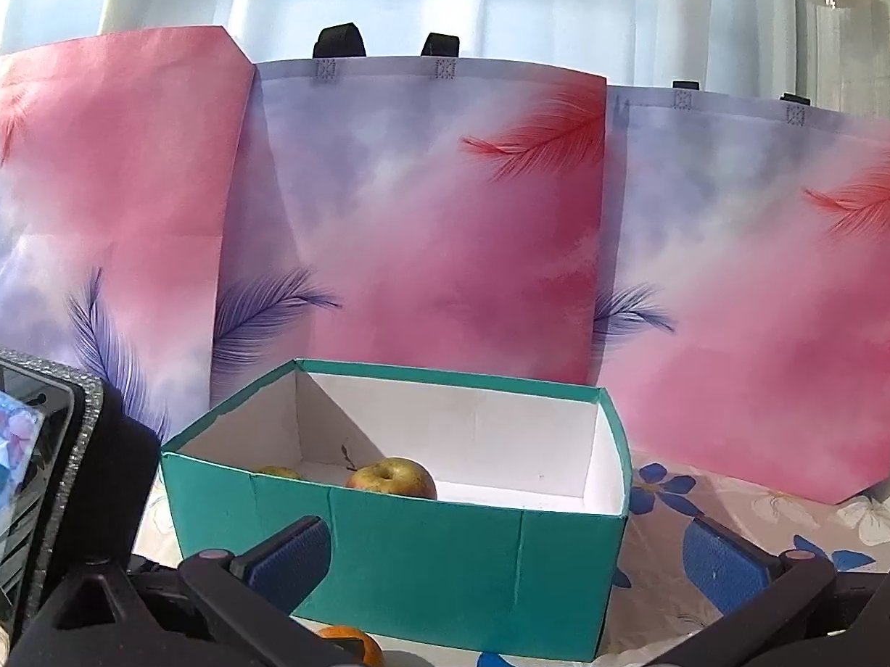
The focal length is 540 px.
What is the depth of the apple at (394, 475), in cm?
40.8
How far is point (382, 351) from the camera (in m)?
0.547
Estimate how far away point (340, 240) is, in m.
0.504
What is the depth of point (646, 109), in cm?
50.4
